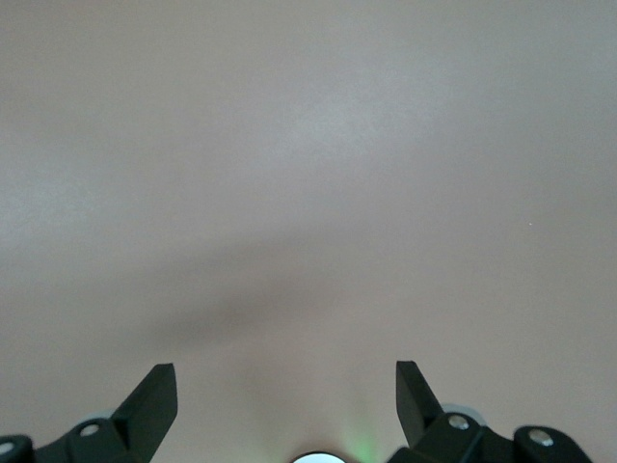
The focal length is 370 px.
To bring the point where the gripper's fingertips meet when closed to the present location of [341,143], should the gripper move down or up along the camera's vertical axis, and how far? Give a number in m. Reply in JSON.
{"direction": "up", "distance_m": 0.211}

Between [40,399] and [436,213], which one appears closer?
[436,213]

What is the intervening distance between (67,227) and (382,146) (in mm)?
564

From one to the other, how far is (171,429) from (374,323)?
44.3cm

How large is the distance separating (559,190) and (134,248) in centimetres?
75.1

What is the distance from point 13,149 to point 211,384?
0.535 meters

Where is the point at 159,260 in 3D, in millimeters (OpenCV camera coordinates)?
(-269, 50, 660)

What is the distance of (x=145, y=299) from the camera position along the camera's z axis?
67.2 centimetres

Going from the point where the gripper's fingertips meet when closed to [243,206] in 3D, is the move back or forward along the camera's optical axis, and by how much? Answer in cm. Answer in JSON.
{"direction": "forward", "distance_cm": 48.2}

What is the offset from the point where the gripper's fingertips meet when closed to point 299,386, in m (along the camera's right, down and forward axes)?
(-0.011, 0.229, 0.538)

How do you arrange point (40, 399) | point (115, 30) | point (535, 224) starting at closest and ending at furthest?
point (115, 30) → point (535, 224) → point (40, 399)

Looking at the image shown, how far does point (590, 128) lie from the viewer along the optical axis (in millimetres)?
627

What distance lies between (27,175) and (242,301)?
42.6cm

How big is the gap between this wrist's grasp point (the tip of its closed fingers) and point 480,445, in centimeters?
8.7

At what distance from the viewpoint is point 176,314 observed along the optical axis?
67.8cm

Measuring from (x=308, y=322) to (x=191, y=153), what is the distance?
36.1cm

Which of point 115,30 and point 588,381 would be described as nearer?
point 115,30

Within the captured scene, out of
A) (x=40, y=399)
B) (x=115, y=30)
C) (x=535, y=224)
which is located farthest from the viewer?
(x=40, y=399)

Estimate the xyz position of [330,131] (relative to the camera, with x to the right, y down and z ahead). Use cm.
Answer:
(3.2, -17.0, 62.5)

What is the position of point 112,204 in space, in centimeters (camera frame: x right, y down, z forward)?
(-34.3, -4.8, 64.1)

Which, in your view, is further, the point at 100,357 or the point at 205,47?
the point at 100,357

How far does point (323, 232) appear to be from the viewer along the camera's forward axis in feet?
2.147

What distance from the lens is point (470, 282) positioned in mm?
669

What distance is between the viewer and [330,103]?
617 mm

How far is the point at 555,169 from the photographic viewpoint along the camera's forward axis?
0.638 meters

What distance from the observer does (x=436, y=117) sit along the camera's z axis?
622mm

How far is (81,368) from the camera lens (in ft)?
2.272
